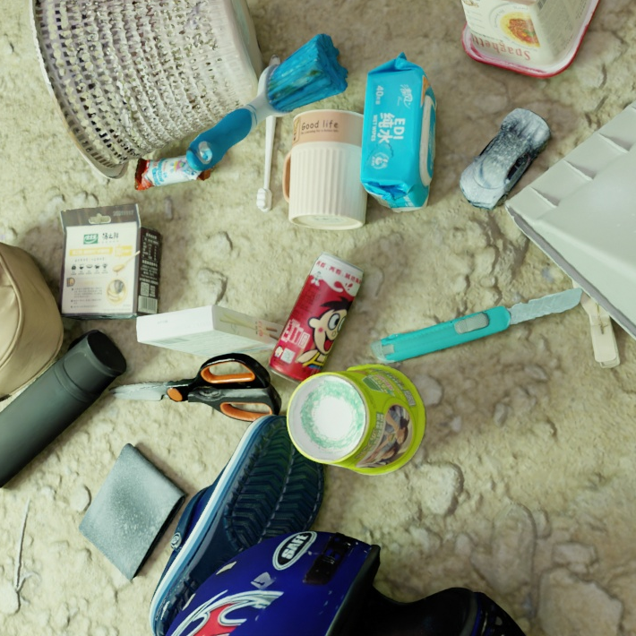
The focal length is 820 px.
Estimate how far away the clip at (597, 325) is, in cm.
73.9
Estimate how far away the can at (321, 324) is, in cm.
84.1
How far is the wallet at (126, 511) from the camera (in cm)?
92.1
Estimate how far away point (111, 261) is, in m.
0.927
